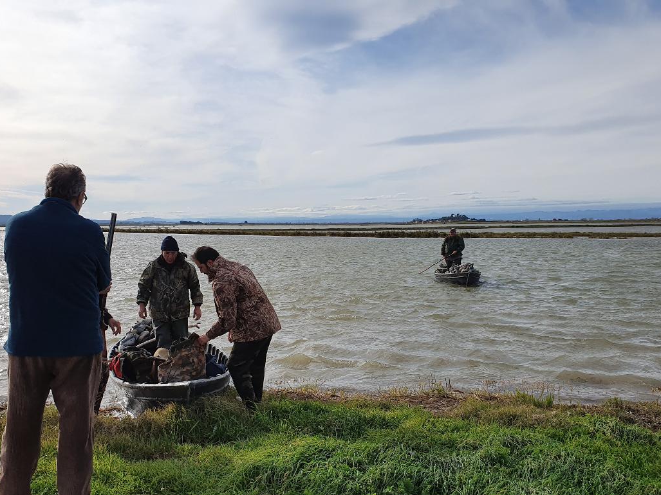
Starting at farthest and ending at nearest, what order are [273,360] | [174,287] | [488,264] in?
[488,264] > [273,360] > [174,287]

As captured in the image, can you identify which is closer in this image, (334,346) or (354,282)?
(334,346)

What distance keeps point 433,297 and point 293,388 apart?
1222 cm

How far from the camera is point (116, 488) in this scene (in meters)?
4.54

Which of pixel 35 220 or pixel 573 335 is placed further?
pixel 573 335

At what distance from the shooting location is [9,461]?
374 cm

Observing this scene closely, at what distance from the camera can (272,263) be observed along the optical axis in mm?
37546

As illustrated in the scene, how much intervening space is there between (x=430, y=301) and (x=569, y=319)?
515 cm

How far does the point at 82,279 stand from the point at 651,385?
32.5 ft

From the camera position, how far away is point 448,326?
15.0 m

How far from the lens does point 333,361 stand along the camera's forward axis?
1141 centimetres

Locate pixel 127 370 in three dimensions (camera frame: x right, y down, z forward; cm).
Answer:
(-297, 181, 774)

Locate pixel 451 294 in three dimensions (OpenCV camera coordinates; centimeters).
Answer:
(491, 190, 2123)

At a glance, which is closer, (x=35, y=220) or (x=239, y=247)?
(x=35, y=220)

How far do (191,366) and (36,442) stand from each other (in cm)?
343

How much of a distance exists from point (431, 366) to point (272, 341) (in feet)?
14.6

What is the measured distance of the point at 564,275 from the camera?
90.7 ft

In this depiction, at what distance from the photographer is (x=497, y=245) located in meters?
56.3

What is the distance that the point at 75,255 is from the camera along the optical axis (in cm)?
353

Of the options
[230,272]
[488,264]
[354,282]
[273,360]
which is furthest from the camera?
[488,264]

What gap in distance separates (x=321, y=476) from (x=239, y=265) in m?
2.84

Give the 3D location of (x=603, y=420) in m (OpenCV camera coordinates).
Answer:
(3.38, 2.14, 6.46)

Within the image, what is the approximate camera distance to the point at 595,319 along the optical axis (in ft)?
52.2
